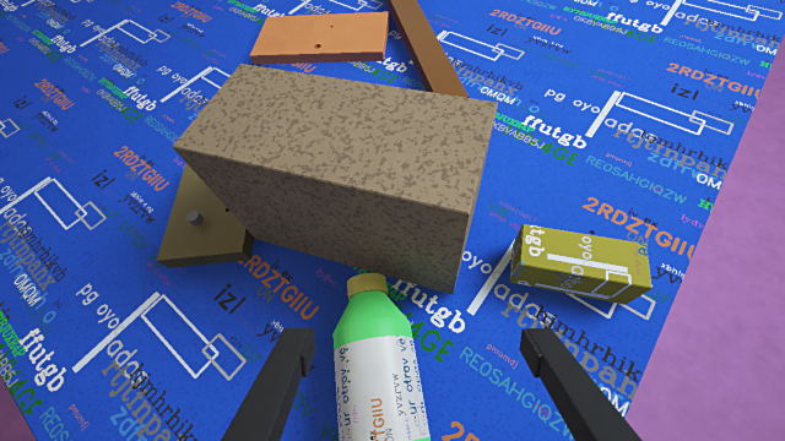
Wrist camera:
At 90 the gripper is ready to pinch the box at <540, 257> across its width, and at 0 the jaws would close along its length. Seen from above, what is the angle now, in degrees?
14
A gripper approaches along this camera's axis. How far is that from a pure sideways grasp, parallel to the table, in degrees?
59
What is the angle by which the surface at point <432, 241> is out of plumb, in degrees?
0
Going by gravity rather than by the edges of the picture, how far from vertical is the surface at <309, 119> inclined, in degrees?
90
